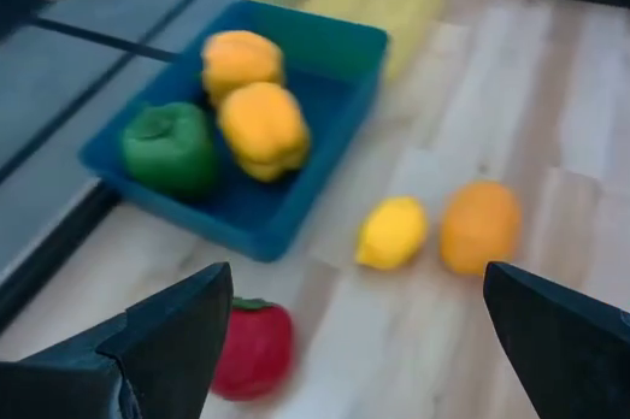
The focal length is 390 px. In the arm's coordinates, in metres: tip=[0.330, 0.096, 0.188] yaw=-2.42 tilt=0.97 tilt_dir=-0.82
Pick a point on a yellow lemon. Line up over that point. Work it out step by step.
Yellow lemon: pixel (393, 231)
Where the gripper would land: (351, 406)
Offset right in the picture ~ 0.035 m
Offset up in the picture ~ 0.111 m
Picture right, in the arm's axes = (cos(yaw), sin(yaw)) = (cos(-2.42), sin(-2.42)) = (-0.751, -0.661)
Picture up, in the arm's axes = (-sin(yaw), cos(yaw)) = (0.661, -0.751)
Move = offset right * picture right + offset up * picture up = 0.035 * (-0.751, -0.661) + 0.111 * (0.661, -0.751) = (0.047, -0.106) m
New position = tip + move = (0.330, 0.096) + (0.047, -0.106) = (0.377, -0.010) m
Length of the move = sqrt(0.047**2 + (-0.106)**2) = 0.116 m
Lined up before the move (within 0.02 m)? 0.116 >= 0.02, so no
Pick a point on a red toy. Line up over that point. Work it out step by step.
Red toy: pixel (251, 347)
Where the gripper would land: (351, 406)
Offset right in the picture ~ -0.060 m
Offset up in the picture ~ 0.023 m
Picture right, in the arm's axes = (cos(yaw), sin(yaw)) = (cos(-2.42), sin(-2.42)) = (-0.751, -0.661)
Picture up, in the arm's axes = (-sin(yaw), cos(yaw)) = (0.661, -0.751)
Move = offset right * picture right + offset up * picture up = -0.060 * (-0.751, -0.661) + 0.023 * (0.661, -0.751) = (0.060, 0.022) m
New position = tip + move = (0.330, 0.096) + (0.060, 0.022) = (0.390, 0.118) m
Length of the move = sqrt(0.060**2 + 0.022**2) = 0.064 m
Lined up before the move (within 0.02 m)? 0.064 >= 0.02, so no
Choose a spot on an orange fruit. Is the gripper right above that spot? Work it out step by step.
Orange fruit: pixel (480, 225)
Where the gripper would land: (351, 406)
Offset right in the picture ~ 0.096 m
Offset up in the picture ~ 0.109 m
Picture right, in the arm's axes = (cos(yaw), sin(yaw)) = (cos(-2.42), sin(-2.42)) = (-0.751, -0.661)
Picture up, in the arm's axes = (-sin(yaw), cos(yaw)) = (0.661, -0.751)
Move = offset right * picture right + offset up * picture up = 0.096 * (-0.751, -0.661) + 0.109 * (0.661, -0.751) = (0.000, -0.145) m
New position = tip + move = (0.330, 0.096) + (0.000, -0.145) = (0.330, -0.049) m
Length of the move = sqrt(0.000**2 + (-0.145)**2) = 0.145 m
Lined up (within 0.02 m)? 0.145 >= 0.02, so no
